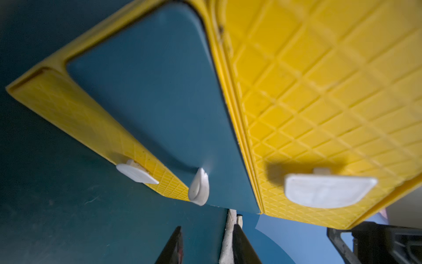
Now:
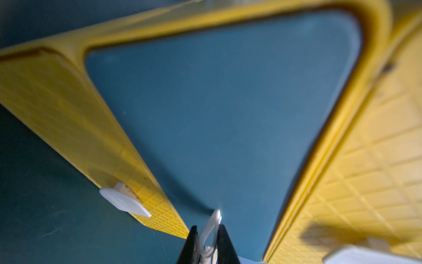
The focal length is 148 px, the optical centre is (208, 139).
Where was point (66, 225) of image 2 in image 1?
[101, 195]
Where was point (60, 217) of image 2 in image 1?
[95, 189]
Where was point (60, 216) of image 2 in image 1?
[95, 189]
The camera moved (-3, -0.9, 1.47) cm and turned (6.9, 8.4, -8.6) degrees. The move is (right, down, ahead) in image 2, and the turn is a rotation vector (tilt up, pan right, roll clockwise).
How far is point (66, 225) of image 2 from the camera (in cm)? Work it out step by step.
Same point in image 1: (101, 195)
Lens distortion: small, but non-square pixels can throw off triangulation
Depth ~ 11.1 cm
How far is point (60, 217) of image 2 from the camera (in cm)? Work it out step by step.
Same point in image 1: (95, 189)
Lens distortion: small, but non-square pixels can throw off triangulation
Depth ~ 10.7 cm
